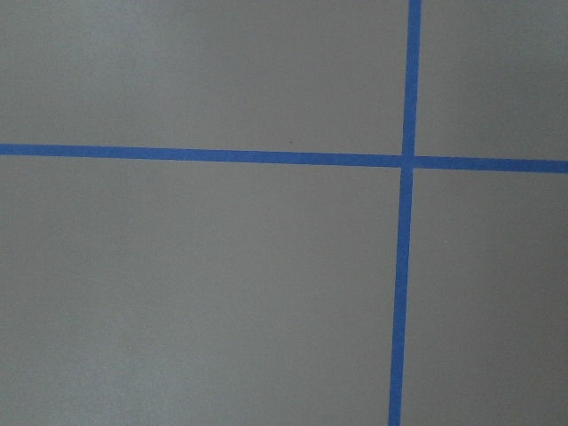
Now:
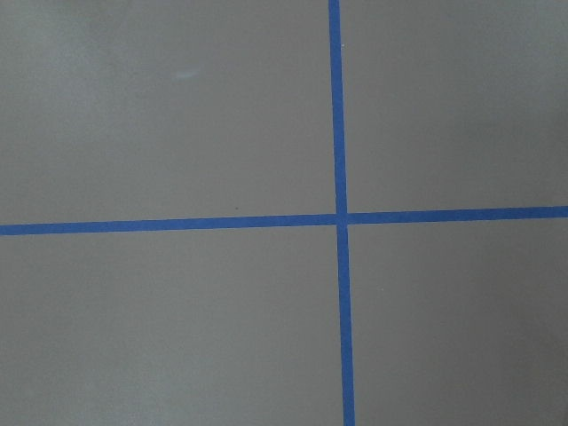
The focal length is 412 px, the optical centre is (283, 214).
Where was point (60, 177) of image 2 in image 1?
[97, 95]
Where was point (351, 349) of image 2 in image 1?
[405, 302]
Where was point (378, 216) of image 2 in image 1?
[448, 161]
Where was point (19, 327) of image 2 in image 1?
[45, 257]
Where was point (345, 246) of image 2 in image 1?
[408, 191]
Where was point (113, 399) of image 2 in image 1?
[144, 339]
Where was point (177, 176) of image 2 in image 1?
[226, 102]
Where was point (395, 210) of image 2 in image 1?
[467, 155]
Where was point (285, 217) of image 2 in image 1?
[344, 156]
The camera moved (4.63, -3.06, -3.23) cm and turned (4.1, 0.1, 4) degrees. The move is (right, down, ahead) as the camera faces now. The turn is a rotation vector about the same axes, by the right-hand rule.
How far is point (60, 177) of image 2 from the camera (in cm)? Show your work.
In image 1: (97, 95)
Lens distortion: small
Without the rotation = (97, 95) rotated by (-4.1, -0.1, -4) degrees = (93, 139)
Parallax in y = 139 - 177 = -38 px
Pixels from centre = 139 - 214 = -75 px
Depth = (focal length * move down - pixels from centre * move ahead) / parallax = (412 * (-3.06) - (-75) * (-3.23)) / (-38) = (-1260.72 - 242.25) / (-38) = -1502.97 / (-38) = 39.6 cm
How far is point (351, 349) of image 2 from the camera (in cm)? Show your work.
In image 1: (405, 302)
Lens distortion: small
Without the rotation = (405, 302) rotated by (-4.1, -0.1, -4) degrees = (413, 324)
Parallax in x = 413 - 351 = 62 px
Pixels from centre = 413 - 283 = 130 px
Depth = (focal length * move right - pixels from centre * move ahead) / parallax = (412 * 4.63 - 130 * (-3.23)) / 62 = (1907.56 - (-419.9)) / 62 = 2327.46 / 62 = 37.5 cm
